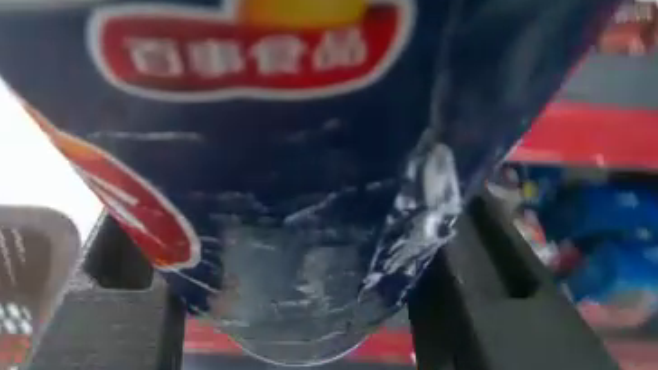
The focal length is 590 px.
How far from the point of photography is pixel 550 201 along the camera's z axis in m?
0.641

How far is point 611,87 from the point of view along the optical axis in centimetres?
47.7

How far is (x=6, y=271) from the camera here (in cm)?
37.2

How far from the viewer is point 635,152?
490mm

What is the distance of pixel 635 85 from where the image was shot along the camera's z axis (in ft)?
1.587

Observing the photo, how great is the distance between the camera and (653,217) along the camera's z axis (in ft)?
2.096

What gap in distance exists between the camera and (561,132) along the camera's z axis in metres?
0.469

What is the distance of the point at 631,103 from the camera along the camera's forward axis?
1.542 feet
